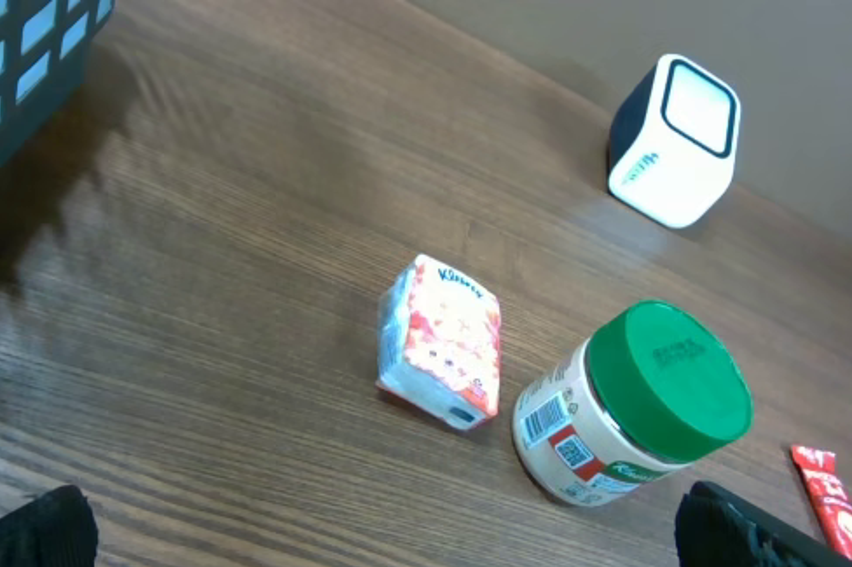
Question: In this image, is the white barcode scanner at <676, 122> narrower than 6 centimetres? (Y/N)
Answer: N

